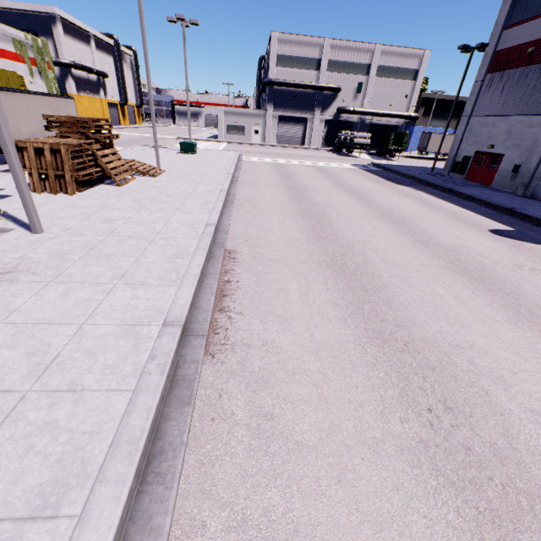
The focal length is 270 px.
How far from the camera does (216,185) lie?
14.3 m

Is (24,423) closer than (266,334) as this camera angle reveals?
Yes

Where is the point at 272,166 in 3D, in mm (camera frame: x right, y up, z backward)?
(190, 9407, -24375)

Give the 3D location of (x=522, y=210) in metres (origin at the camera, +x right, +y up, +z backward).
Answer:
(13.66, 3.27, -14.65)

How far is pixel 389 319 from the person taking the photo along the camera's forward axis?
5.56m

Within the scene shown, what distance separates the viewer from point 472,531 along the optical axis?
2652mm

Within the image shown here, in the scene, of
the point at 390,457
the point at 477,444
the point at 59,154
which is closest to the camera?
the point at 390,457

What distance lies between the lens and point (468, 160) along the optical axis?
23.3 meters

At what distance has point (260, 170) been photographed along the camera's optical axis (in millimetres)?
21703

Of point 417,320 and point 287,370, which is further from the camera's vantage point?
point 417,320

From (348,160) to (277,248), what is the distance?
30904mm

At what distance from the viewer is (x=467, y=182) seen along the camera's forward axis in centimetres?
2275

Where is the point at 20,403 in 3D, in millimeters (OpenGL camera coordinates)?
(-2924, -1558, -3166)

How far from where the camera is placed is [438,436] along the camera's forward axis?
3469 millimetres

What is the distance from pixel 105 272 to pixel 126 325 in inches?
79.4

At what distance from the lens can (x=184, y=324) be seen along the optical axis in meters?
4.68

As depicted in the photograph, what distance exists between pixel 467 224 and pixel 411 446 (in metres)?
12.3

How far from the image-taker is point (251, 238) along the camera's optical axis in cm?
886

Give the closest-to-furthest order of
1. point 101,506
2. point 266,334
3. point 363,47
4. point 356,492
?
point 101,506
point 356,492
point 266,334
point 363,47

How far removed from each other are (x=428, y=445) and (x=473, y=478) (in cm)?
49

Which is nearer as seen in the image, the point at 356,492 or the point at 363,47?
the point at 356,492

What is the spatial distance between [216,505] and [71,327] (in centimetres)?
342

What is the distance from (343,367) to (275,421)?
1463 mm
